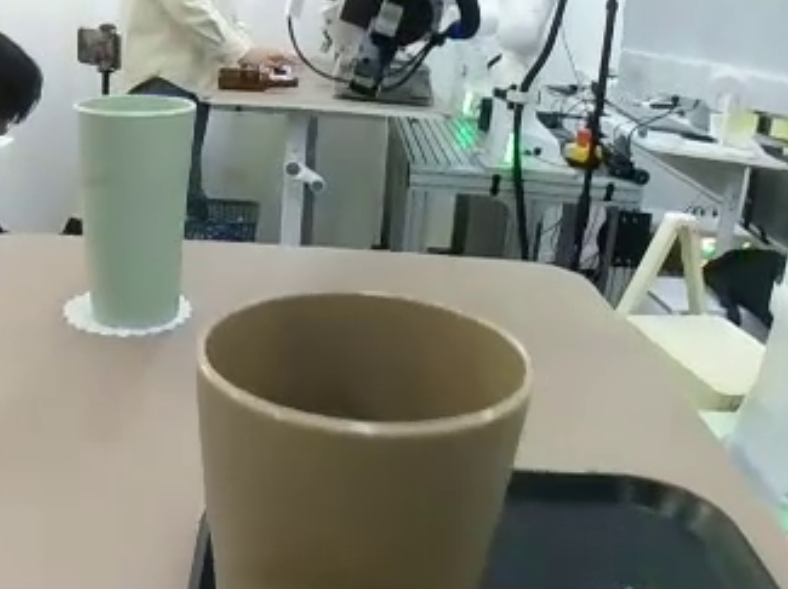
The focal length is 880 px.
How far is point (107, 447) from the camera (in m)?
0.463
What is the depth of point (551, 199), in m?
2.077
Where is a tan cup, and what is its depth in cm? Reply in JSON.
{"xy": [362, 551], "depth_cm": 20.1}
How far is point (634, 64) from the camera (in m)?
2.147
